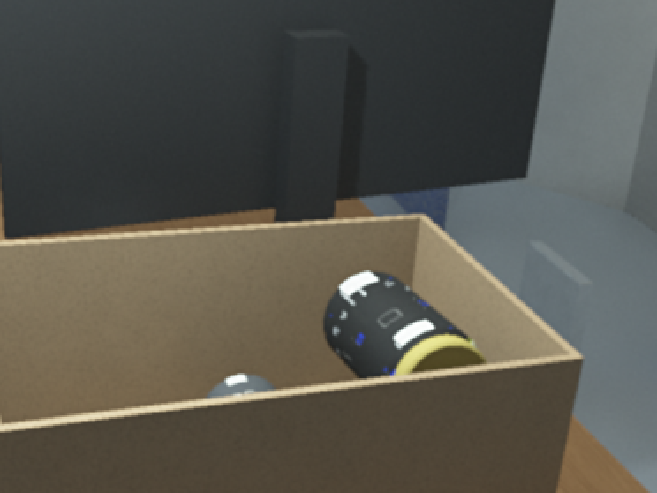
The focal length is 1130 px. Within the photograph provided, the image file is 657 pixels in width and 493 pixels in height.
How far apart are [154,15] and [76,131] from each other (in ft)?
0.40

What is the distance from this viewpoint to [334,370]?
39.19 inches

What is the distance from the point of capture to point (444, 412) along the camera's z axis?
28.56 inches

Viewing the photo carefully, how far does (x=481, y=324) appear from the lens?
871mm

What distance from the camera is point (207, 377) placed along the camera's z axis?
95.3 centimetres

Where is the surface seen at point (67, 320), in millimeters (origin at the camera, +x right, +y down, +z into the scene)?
(-202, 58, 888)

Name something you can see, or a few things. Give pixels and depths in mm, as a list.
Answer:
- monitor (262, 9): 1048 mm
- jar (392, 331): 788 mm

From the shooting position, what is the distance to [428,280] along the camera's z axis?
957 millimetres

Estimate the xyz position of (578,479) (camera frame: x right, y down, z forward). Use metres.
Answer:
(0.207, 0.192, 0.914)

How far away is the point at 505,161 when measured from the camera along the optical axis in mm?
1255

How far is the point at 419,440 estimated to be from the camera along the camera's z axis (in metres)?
0.73

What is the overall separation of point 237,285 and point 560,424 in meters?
0.30

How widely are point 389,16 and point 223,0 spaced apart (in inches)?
6.88

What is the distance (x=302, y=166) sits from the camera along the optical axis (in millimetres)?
1100
